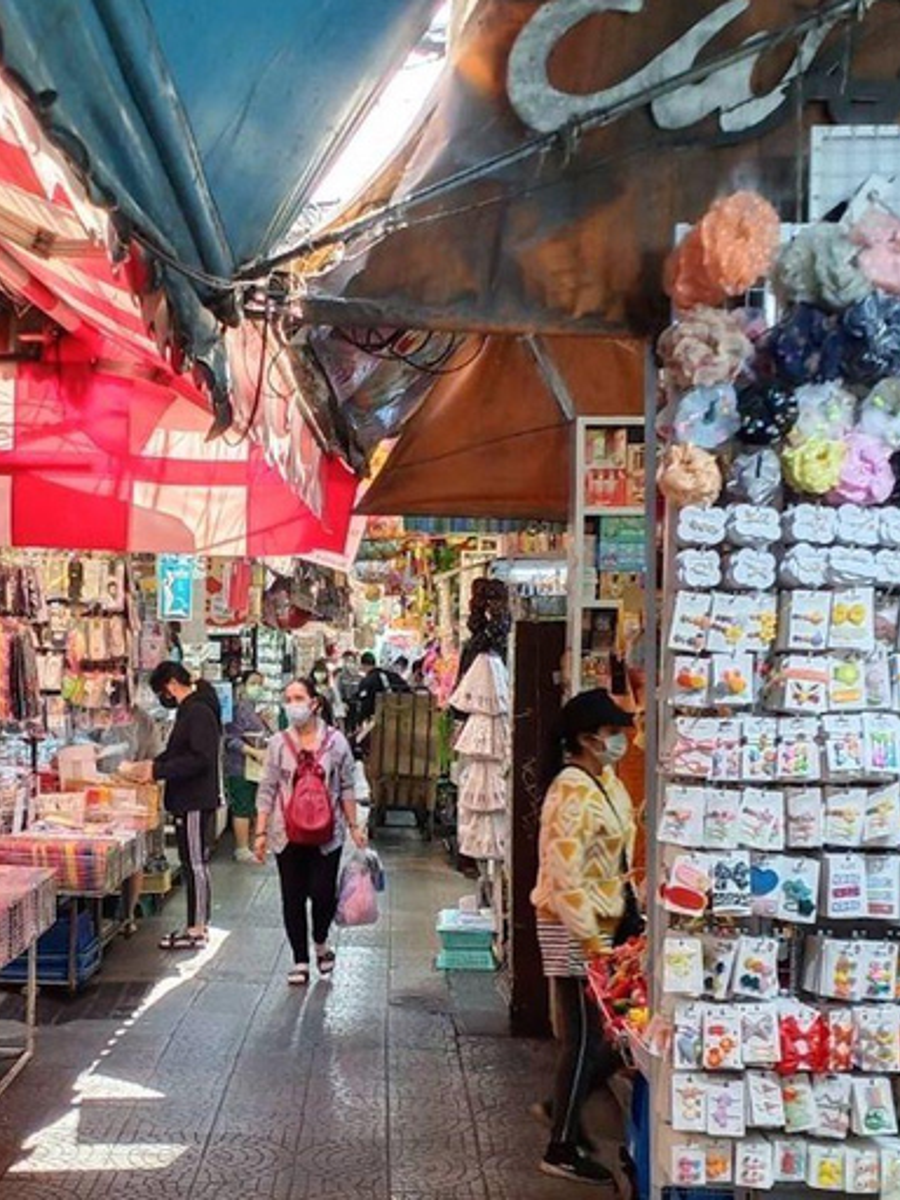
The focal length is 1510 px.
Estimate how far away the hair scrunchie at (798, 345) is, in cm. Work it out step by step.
Edges: (800, 303), (800, 386)
True size ≈ 23.5 cm
Size in pixels = 386 − 303 = 83 px
Depth = focal length × true size ÷ size in pixels = 1510 × 23.5 ÷ 83 = 427.5 cm
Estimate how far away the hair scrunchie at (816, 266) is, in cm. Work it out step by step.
Edges: (771, 277), (868, 278)
True size ≈ 27.6 cm
Size in pixels = √((868 − 771)² + (278 − 277)²) = 97 px
Depth = focal length × true size ÷ size in pixels = 1510 × 27.6 ÷ 97 = 429.6 cm
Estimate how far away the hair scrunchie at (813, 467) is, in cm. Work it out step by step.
Edges: (780, 457), (846, 457)
True size ≈ 18.8 cm
Size in pixels = 846 − 780 = 66 px
Depth = focal length × true size ÷ size in pixels = 1510 × 18.8 ÷ 66 = 430.1 cm
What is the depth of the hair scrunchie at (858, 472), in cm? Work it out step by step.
Edges: (862, 431), (862, 505)
True size ≈ 21.1 cm
Size in pixels = 505 − 431 = 74 px
Depth = focal length × true size ÷ size in pixels = 1510 × 21.1 ÷ 74 = 430.6 cm
